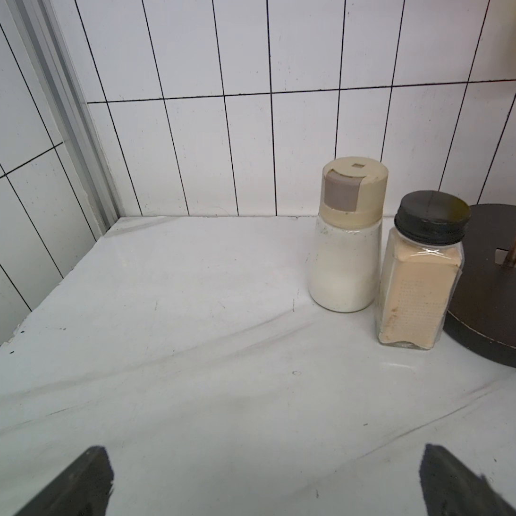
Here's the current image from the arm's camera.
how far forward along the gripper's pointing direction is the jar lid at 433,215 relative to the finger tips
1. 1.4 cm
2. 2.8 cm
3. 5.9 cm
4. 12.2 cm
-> 4
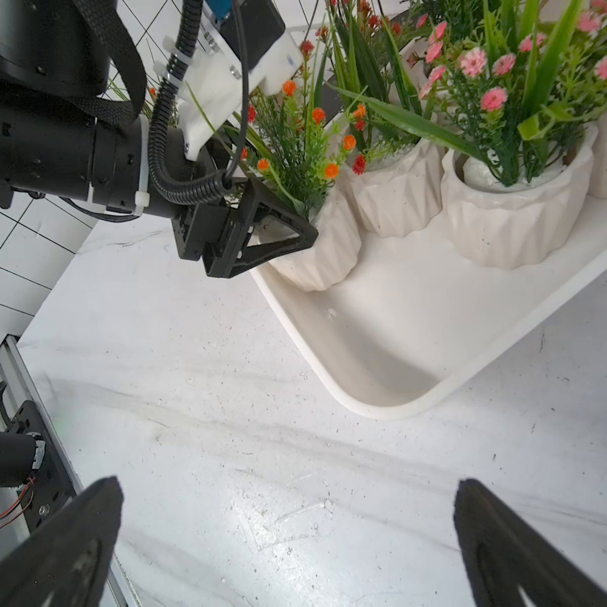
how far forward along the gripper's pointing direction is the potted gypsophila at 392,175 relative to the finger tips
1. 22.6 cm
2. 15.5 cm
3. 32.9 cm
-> 1
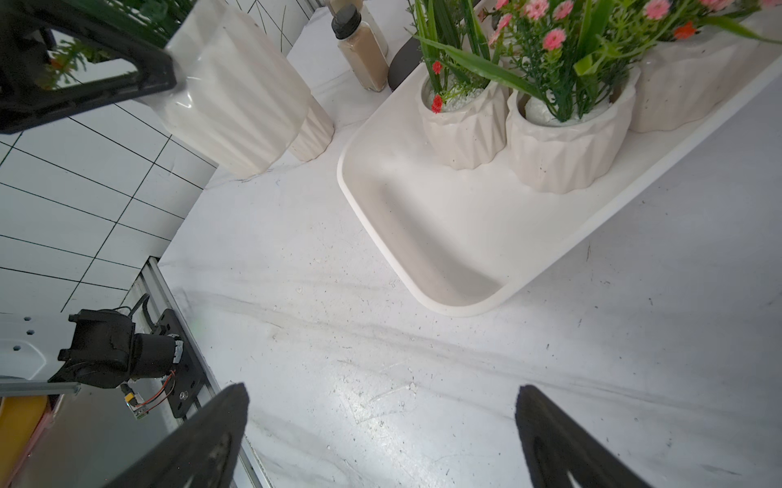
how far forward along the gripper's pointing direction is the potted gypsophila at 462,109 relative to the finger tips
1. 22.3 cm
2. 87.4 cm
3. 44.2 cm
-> 1
